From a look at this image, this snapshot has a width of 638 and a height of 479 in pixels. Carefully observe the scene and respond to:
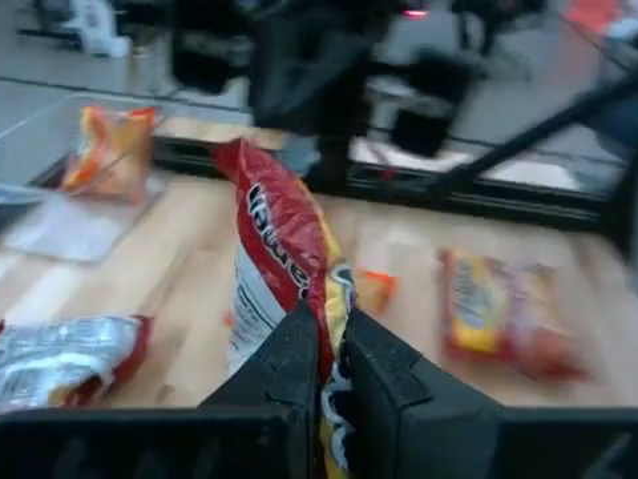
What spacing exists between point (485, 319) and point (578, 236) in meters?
0.26

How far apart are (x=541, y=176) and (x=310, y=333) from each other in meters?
0.69

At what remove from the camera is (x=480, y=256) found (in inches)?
18.62

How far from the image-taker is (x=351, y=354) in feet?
0.27

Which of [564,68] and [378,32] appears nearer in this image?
[378,32]

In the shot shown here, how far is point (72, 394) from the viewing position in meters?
0.30

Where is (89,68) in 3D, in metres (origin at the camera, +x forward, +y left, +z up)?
(3.440, 1.916, 1.426)

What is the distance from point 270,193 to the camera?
0.13 meters

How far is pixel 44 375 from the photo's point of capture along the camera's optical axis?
11.59 inches

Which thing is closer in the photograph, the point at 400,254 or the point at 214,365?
the point at 214,365

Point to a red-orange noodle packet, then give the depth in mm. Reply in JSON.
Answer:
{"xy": [281, 253], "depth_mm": 116}

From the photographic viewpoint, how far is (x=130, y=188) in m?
0.54

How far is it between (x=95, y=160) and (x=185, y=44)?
33.9cm

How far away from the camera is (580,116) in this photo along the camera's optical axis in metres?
0.51

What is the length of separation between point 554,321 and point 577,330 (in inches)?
2.35

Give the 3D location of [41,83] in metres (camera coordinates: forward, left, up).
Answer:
(3.141, 2.137, 1.204)

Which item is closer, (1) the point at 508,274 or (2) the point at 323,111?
(2) the point at 323,111

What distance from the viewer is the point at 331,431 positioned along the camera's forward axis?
0.255ft
